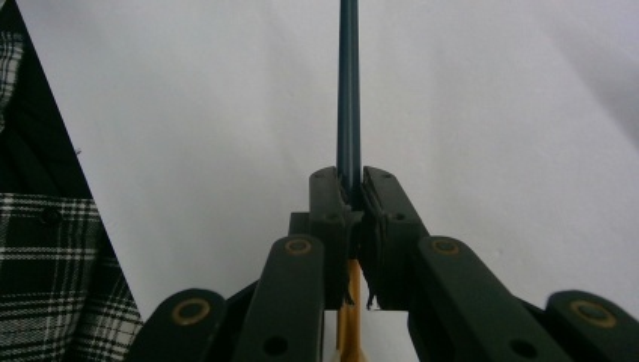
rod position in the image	<348, 91>
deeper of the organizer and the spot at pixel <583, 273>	Organizer not found
